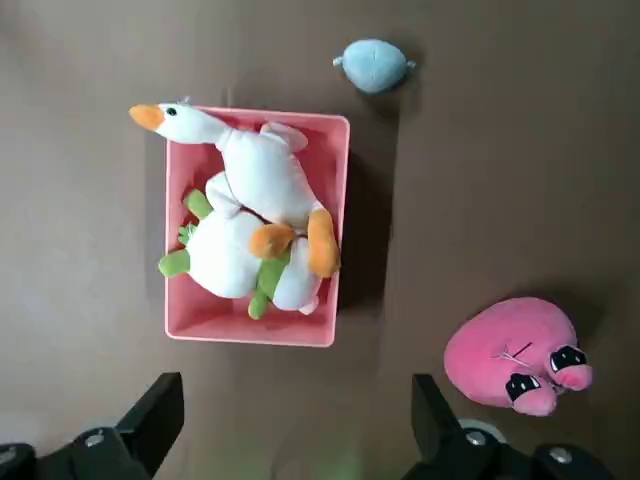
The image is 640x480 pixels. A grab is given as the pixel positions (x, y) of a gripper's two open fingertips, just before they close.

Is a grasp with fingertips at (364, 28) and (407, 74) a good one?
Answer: No

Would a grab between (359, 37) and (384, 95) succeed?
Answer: Yes

